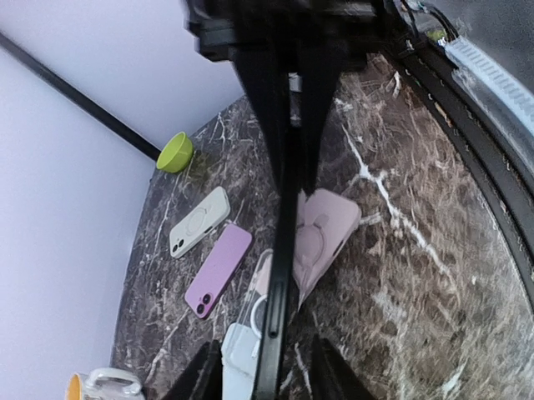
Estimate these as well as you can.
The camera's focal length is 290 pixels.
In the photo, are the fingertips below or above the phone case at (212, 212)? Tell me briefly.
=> In the photo, the fingertips are below the phone case at (212, 212).
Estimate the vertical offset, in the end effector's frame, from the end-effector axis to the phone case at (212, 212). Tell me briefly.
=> Go 13.0 cm down.
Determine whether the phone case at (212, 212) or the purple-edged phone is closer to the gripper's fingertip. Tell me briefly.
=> Go with the purple-edged phone.
